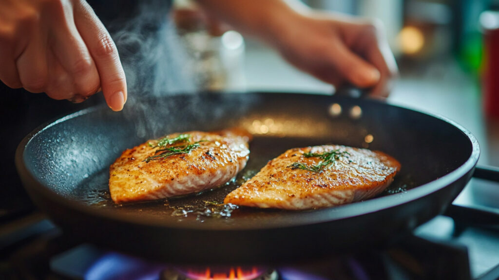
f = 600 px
please estimate depth for the fish fillet at pixel (320, 183)
Reply in plain English.
Answer:
The fish fillet at pixel (320, 183) lies at roughly 36.2 cm from the camera.
How long is the fish fillet at pixel (320, 183) in reality? Reply in plain English.
Answer:
A ruler laid along the fish fillet at pixel (320, 183) would read about 10.7 cm.
How far away does the fresh dill sprig at pixel (322, 163) sit from the point where this was shot? Reply in plain English.
Answer:
Along the camera's viewing axis, the fresh dill sprig at pixel (322, 163) is 38.8 cm out.
